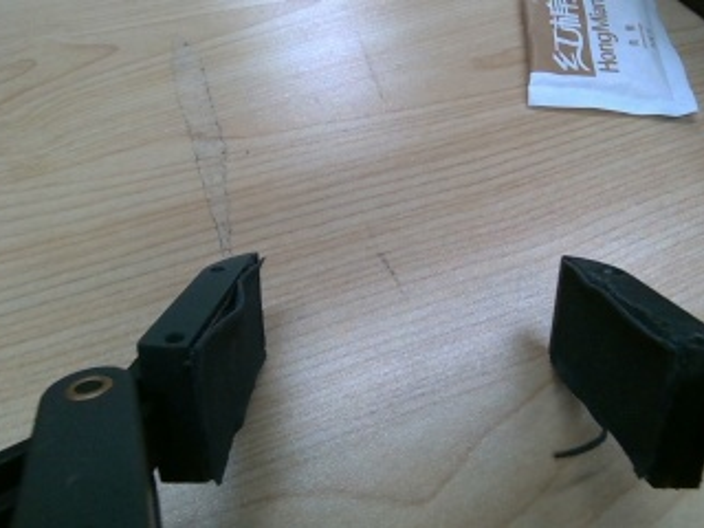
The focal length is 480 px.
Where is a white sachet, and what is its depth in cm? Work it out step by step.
Position in the image: (606, 62)
Edges: (531, 58), (678, 58)
Size in pixels = 678 − 531 = 147 px
Actual size ≈ 4.9 cm
Distance = focal length × actual size ÷ size in pixels = 480 × 4.9 ÷ 147 = 16.0 cm
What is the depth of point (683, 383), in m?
0.062
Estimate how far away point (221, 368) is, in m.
0.070
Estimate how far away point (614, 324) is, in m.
0.073
